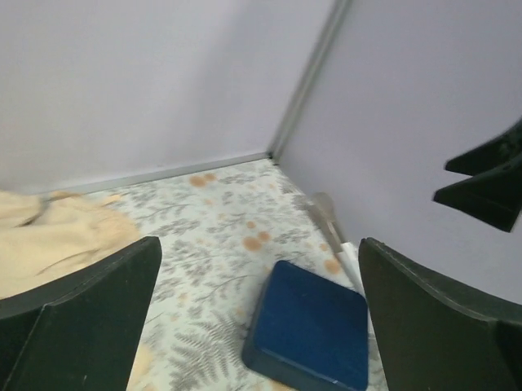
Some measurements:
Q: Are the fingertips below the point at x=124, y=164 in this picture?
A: yes
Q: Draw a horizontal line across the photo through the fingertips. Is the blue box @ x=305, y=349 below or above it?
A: below
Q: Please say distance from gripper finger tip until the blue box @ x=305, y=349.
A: ~0.417 m
